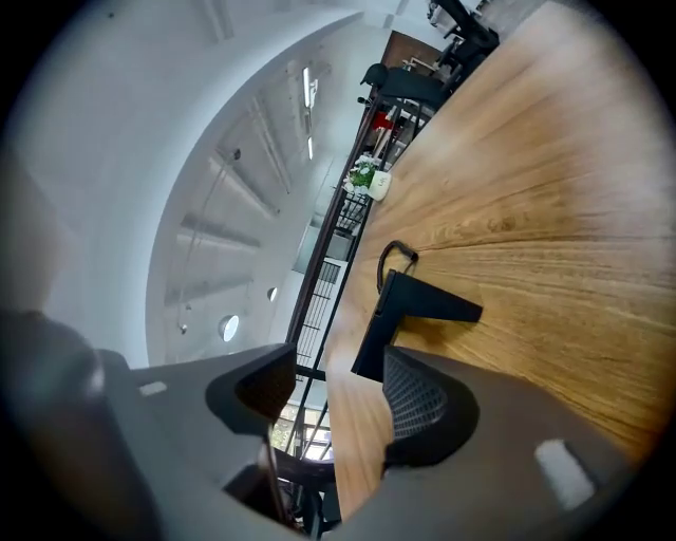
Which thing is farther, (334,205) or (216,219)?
(216,219)

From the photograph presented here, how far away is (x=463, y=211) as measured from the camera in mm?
193

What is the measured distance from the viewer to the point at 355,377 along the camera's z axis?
344 mm

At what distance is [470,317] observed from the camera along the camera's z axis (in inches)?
5.17

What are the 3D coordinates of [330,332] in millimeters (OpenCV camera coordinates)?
(-53, 336, 818)

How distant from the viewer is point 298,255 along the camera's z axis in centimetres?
652.2

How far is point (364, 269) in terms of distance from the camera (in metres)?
0.588

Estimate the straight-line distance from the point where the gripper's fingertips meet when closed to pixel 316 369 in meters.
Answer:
1.078

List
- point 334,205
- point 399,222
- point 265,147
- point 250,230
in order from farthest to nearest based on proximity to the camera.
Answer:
point 250,230, point 265,147, point 334,205, point 399,222

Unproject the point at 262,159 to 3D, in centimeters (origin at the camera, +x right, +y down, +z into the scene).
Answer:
(-214.4, -306.0, 365.0)

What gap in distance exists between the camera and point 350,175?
637 millimetres

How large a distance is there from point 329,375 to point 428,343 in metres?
0.511

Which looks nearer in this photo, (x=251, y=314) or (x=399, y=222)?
(x=399, y=222)

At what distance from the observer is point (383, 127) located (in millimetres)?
1479

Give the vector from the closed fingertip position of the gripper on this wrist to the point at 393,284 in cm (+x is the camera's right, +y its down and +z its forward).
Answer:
(5.9, -3.8, 4.4)

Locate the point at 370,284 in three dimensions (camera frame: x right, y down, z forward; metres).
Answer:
(0.092, 0.047, 0.481)

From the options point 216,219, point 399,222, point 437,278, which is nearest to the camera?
point 437,278

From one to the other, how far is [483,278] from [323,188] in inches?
247.53

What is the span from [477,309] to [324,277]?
20.026 feet

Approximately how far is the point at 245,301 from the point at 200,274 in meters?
2.598

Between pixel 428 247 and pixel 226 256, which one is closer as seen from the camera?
pixel 428 247

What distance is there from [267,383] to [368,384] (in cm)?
29.5

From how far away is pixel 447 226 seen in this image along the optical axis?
222 millimetres

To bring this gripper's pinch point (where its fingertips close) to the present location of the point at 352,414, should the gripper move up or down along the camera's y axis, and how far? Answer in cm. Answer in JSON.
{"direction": "down", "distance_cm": 26.6}

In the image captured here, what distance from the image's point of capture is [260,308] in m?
5.669

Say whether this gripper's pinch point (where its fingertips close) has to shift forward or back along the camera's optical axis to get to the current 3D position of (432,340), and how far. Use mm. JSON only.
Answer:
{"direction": "forward", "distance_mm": 74}

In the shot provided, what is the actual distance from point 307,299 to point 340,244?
5.414m
